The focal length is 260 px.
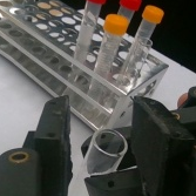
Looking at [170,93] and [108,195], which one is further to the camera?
[170,93]

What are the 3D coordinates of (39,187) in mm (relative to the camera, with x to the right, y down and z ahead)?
(-15, 23, 62)

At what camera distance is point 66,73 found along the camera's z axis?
296 mm

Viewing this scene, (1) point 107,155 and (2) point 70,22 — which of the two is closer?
(1) point 107,155

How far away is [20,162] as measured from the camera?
6.9 cm

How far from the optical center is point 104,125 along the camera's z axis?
0.927 ft

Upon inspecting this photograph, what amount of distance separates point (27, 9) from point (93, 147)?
10.34 inches

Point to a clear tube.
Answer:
[102,154]

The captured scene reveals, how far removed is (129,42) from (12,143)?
0.625 ft

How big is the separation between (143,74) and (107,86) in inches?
2.04

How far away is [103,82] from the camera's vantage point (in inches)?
10.21

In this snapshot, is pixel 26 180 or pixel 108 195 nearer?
pixel 26 180

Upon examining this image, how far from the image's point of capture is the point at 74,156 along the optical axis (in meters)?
0.263

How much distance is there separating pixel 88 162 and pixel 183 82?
364mm

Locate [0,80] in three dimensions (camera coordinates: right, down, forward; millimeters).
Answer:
(-126, -23, 321)

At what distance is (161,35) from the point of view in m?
1.082

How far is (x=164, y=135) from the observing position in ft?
0.258

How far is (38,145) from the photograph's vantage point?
78 millimetres
